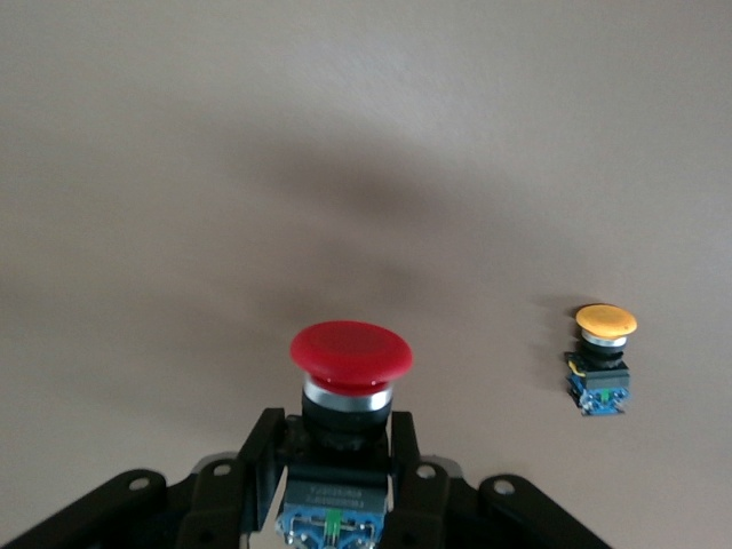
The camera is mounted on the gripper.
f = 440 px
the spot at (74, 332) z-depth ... 350mm.
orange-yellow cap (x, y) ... (605, 320)
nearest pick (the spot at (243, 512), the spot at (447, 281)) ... The spot at (243, 512).
